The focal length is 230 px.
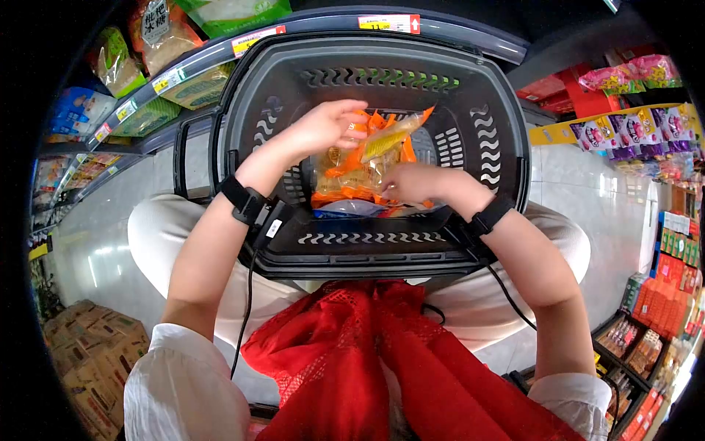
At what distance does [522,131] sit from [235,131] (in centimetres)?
47.8

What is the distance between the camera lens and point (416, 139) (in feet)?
2.034

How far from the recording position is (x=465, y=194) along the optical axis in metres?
0.247

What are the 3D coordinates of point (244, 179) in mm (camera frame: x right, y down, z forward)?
(-133, -59, 200)

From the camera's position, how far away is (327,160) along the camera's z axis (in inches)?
18.09

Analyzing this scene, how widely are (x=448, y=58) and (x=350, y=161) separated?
0.252 m

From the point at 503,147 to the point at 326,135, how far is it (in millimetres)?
321

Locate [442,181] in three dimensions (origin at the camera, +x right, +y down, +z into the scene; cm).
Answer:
(8.4, -6.7, 26.1)

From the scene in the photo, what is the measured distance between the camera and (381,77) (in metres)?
0.348

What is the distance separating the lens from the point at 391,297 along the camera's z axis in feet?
1.121

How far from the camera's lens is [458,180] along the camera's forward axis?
252 mm

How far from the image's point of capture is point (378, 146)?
387 mm

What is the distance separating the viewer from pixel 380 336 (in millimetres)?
270

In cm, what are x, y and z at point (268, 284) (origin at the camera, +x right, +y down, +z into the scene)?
(-15.6, 7.1, 30.6)

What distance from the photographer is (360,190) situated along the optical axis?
1.524 feet
